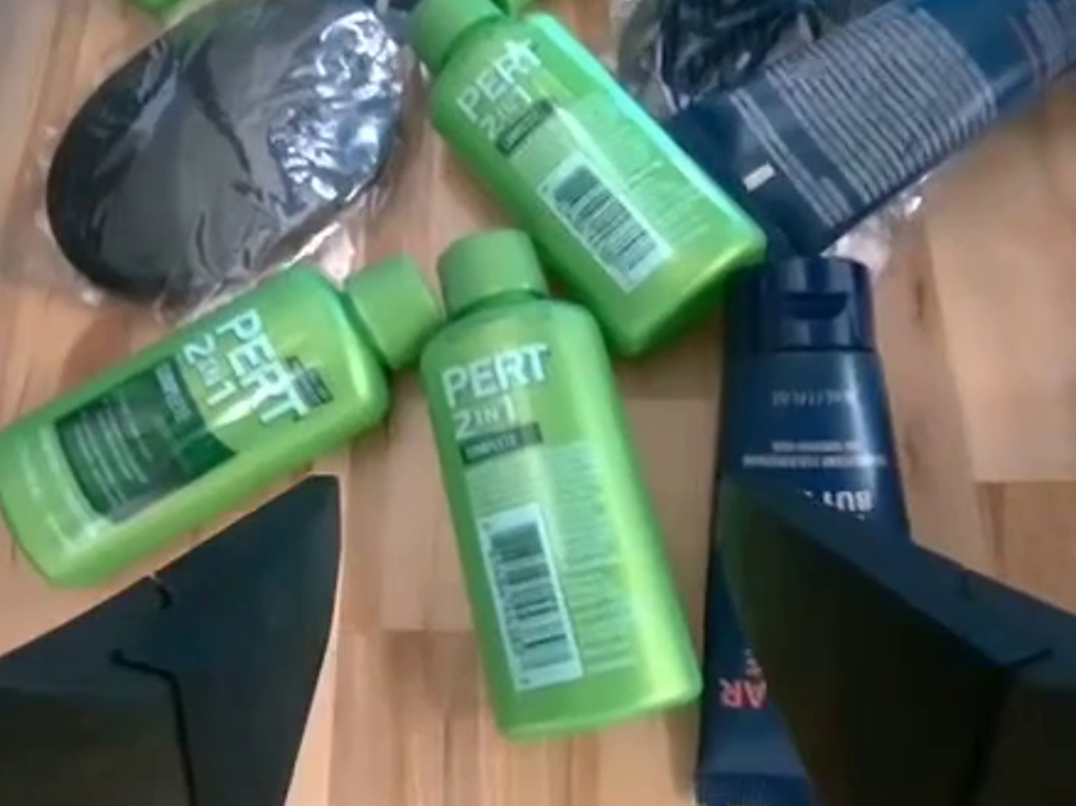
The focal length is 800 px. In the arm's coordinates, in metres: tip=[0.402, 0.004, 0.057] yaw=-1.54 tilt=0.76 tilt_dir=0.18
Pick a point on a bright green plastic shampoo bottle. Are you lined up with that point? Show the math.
Bright green plastic shampoo bottle: at (556, 512)
Where the gripper would land if it went straight down: (555, 547)
Offset right in the picture ≈ 0.000 m
Offset up in the picture ≈ 0.006 m
Picture right, in the arm's axes = (cos(yaw), sin(yaw)) = (cos(-1.54), sin(-1.54)) = (0.031, -1.000)
Picture up, in the arm's axes = (-sin(yaw), cos(yaw)) = (1.000, 0.031)
Move = offset right * picture right + offset up * picture up = 0.000 * (0.031, -1.000) + 0.006 * (1.000, 0.031) = (0.006, 0.000) m
Goal = tip + move = (0.402, 0.004) + (0.006, 0.000) = (0.408, 0.004) m
Length of the move = sqrt(0.006^2 + 0.000^2) = 0.006 m
Lined up (within 0.02 m)? 0.006 < 0.02, so yes
